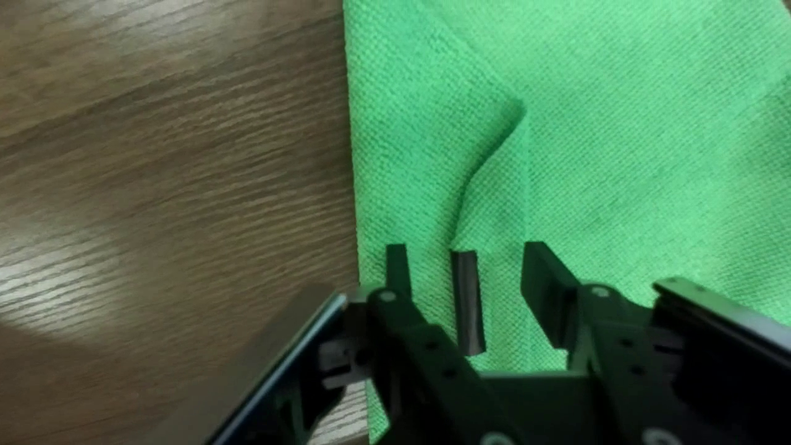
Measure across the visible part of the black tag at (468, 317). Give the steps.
Real span ≈ 4.3 cm
Edges: (462, 251), (472, 355)
Apparent span = √((472 - 462)² + (355 - 251)²) = 104 px
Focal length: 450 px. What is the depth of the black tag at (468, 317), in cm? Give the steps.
Distance from the camera = focal length × real span / apparent span = 450 × 4.3 / 104 = 18.6 cm
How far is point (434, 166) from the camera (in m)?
0.17
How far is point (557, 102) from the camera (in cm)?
16.7
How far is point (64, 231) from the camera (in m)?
0.18
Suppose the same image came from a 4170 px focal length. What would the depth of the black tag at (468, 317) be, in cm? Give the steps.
Distance from the camera = focal length × real span / apparent span = 4170 × 4.3 / 104 = 172.4 cm
